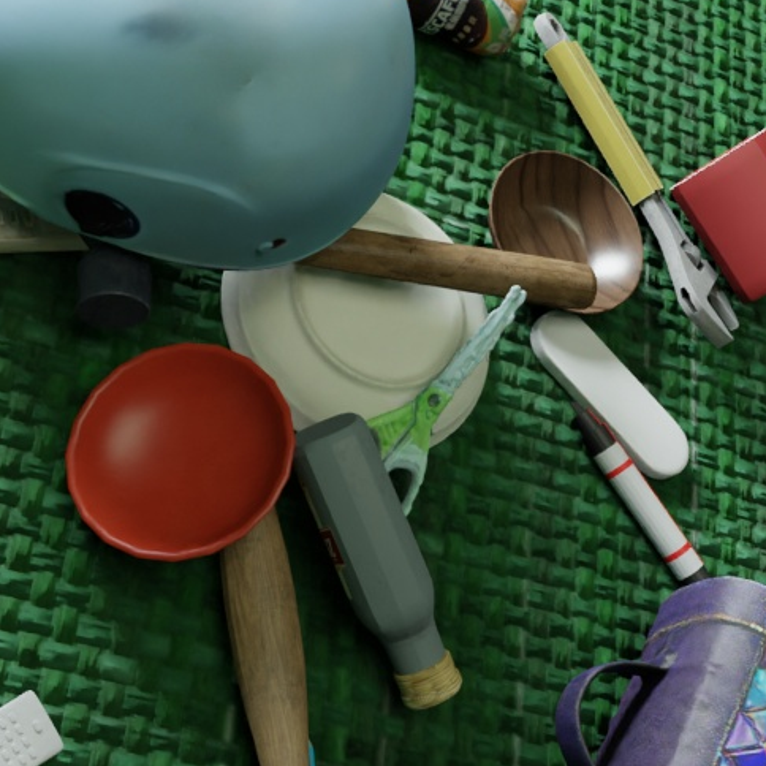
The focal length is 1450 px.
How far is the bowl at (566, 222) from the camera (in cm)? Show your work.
Edges: (568, 154), (568, 311)
Actual size across the line of sight ≈ 10.5 cm
Size in the image = 311 - 154 = 157 px
Depth = focal length × actual size / size in the image = 1450 × 10.5 / 157 = 97.0 cm
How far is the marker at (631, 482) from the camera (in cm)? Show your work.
Edges: (572, 402), (696, 580)
Actual size across the line of sight ≈ 13.9 cm
Size in the image = √((696 - 572)² + (580 - 402)²) = 217 px
Depth = focal length × actual size / size in the image = 1450 × 13.9 / 217 = 92.9 cm
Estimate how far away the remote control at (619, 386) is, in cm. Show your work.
Edges: (538, 318), (683, 471)
Actual size across the line of sight ≈ 13.9 cm
Size in the image = √((683 - 538)² + (471 - 318)²) = 211 px
Depth = focal length × actual size / size in the image = 1450 × 13.9 / 211 = 95.5 cm
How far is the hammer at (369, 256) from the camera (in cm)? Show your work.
Edges: (80, 289), (589, 266)
Actual size across the line of sight ≈ 29.9 cm
Size in the image = √((589 - 80)² + (289 - 266)²) = 510 px
Depth = focal length × actual size / size in the image = 1450 × 29.9 / 510 = 85.0 cm
